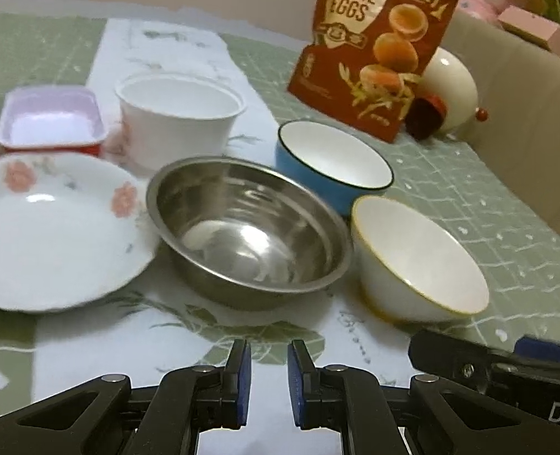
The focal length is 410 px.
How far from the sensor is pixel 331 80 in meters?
0.756

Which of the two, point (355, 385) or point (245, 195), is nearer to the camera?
point (355, 385)

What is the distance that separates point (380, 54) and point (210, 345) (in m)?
0.647

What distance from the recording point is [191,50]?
84.8 centimetres

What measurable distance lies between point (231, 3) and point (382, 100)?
1.695 meters

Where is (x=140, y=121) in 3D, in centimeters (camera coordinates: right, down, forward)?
(-13.7, -10.6, 38.3)

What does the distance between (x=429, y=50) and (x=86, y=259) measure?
2.241 feet

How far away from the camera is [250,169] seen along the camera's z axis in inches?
15.18

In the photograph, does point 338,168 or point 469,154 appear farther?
point 469,154

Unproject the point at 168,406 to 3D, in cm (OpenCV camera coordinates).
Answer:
(-2.3, 3.7, 7.9)

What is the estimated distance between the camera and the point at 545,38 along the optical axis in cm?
76.7

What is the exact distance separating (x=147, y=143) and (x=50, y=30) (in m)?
0.624

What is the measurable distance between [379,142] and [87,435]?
752 millimetres

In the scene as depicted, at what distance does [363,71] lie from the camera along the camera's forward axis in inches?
28.83

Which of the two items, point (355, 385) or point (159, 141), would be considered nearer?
point (355, 385)

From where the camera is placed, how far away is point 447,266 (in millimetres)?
396

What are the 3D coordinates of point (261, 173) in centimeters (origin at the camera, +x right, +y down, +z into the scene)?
(-1.7, -5.1, 38.9)

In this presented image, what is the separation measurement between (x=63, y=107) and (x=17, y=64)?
0.225 metres

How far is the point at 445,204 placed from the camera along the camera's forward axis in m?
0.608

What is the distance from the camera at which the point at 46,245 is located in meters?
0.293

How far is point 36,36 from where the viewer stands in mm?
697

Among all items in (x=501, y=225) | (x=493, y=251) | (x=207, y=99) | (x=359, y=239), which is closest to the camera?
(x=359, y=239)

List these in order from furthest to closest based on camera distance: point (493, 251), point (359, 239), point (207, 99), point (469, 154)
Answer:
point (469, 154) → point (493, 251) → point (207, 99) → point (359, 239)
